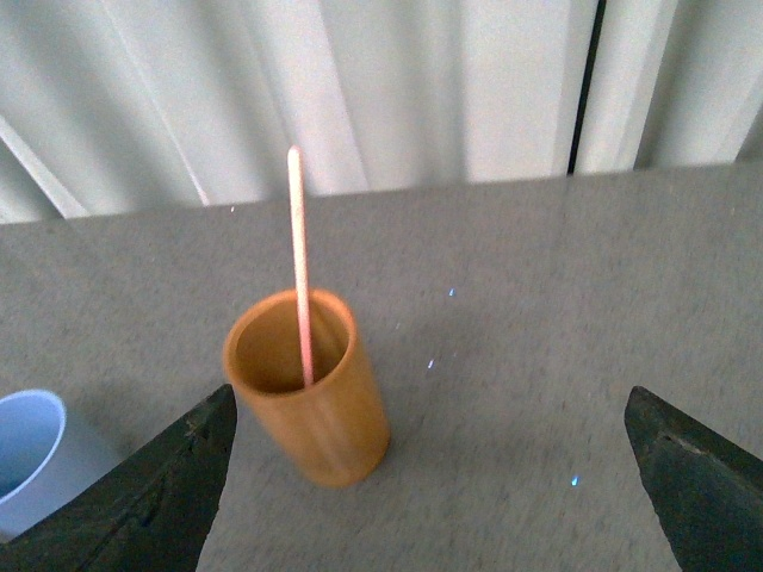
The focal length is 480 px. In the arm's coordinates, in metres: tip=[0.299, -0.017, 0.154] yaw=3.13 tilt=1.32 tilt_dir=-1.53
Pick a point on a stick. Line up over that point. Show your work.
Stick: pixel (295, 157)
Going straight down, the gripper lands: below the image
Offset right in the image ≈ -0.066 m
Offset up in the image ≈ 0.187 m
Image right, in the arm's axes = (cos(yaw), sin(yaw)) = (cos(3.13), sin(3.13)) = (-1.000, 0.012)
Image up, in the arm's axes = (-sin(yaw), cos(yaw)) = (-0.012, -1.000)
Move = offset right × image right + offset up × image up = -0.066 × (-1.000, 0.012) + 0.187 × (-0.012, -1.000) = (0.064, -0.188) m
New position = tip + move = (0.299, -0.017) + (0.064, -0.188) = (0.363, -0.205) m
Length of the move = √(0.064² + (-0.188)²) = 0.199 m
Lined up to begin with (within 0.02 m)? 0.199 ≥ 0.02, so no
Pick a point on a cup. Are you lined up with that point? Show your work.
Cup: pixel (329, 426)
Going straight down, the gripper lands: below the image
Offset right in the image ≈ -0.065 m
Offset up in the image ≈ 0.085 m
Image right, in the arm's axes = (cos(yaw), sin(yaw)) = (cos(3.13), sin(3.13)) = (-1.000, 0.012)
Image up, in the arm's axes = (-sin(yaw), cos(yaw)) = (-0.012, -1.000)
Move = offset right × image right + offset up × image up = -0.065 × (-1.000, 0.012) + 0.085 × (-0.012, -1.000) = (0.064, -0.086) m
New position = tip + move = (0.299, -0.017) + (0.064, -0.086) = (0.363, -0.103) m
Length of the move = √(0.064² + (-0.086)²) = 0.107 m
Lined up (within 0.02 m)? 0.107 ≥ 0.02, so no
